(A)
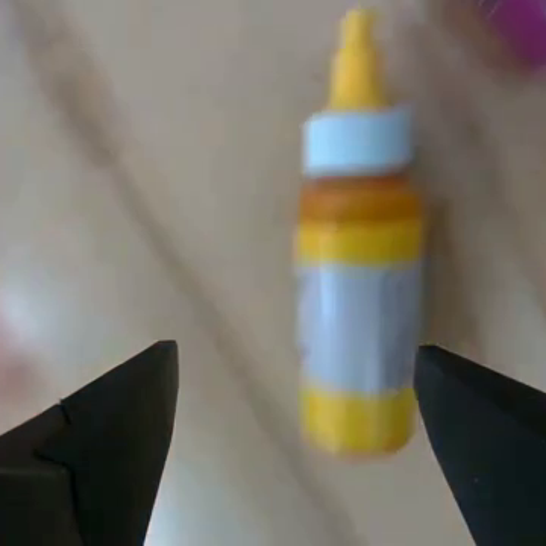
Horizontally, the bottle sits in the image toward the right.
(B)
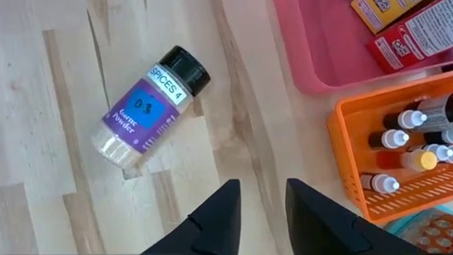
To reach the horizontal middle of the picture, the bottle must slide right.
